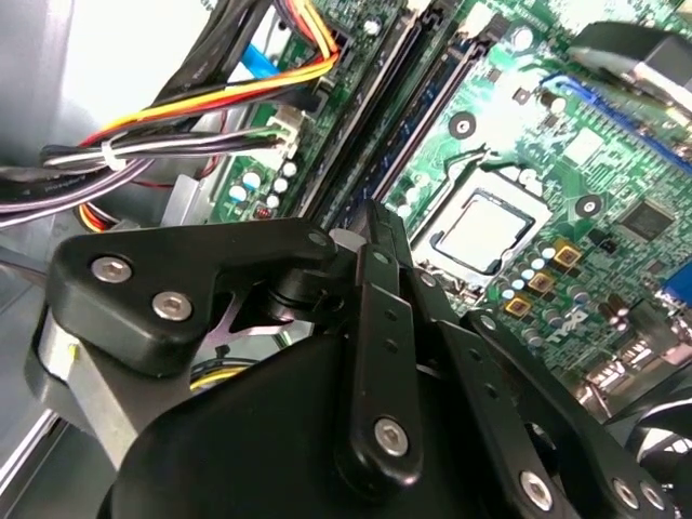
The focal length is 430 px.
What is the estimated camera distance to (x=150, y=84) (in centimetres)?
19.6

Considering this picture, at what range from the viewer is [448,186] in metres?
0.20

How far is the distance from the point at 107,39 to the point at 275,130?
9.6 cm

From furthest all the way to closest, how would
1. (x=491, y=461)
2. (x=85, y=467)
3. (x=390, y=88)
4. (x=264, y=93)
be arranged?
1. (x=85, y=467)
2. (x=390, y=88)
3. (x=264, y=93)
4. (x=491, y=461)

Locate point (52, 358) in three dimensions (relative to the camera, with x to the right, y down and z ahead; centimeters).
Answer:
(-5.1, 1.8, 7.4)

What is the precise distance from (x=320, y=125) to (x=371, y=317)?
0.12 m

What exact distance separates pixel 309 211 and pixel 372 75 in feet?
0.22

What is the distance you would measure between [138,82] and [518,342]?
19.3 cm

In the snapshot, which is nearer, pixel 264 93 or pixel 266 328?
pixel 266 328

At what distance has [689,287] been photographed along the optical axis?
0.21m

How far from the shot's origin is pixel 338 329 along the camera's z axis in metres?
0.09

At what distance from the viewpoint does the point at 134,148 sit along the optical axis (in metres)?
0.14

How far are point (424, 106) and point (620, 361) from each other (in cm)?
19.7

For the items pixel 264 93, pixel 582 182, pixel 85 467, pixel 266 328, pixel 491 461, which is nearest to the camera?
pixel 491 461

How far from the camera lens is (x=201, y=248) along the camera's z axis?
89 mm

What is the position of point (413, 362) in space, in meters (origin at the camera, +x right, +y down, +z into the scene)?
(0.013, 0.020, 0.081)

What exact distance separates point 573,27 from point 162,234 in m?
0.17

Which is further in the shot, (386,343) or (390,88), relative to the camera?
(390,88)

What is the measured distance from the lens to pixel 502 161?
0.633 feet

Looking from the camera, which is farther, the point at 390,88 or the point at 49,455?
the point at 49,455

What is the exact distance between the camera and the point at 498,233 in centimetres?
20.6

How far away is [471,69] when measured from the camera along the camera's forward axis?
0.564 feet

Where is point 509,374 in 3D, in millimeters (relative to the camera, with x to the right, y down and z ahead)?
(42, 30, 107)
